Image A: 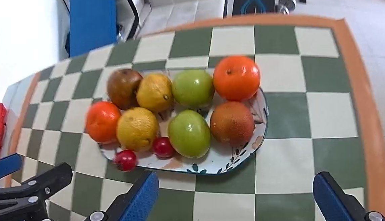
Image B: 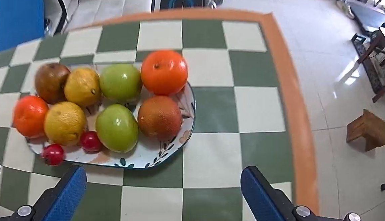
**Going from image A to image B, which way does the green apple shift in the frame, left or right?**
Left

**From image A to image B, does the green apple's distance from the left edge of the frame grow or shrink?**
Shrink

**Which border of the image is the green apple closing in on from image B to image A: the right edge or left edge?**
Right edge

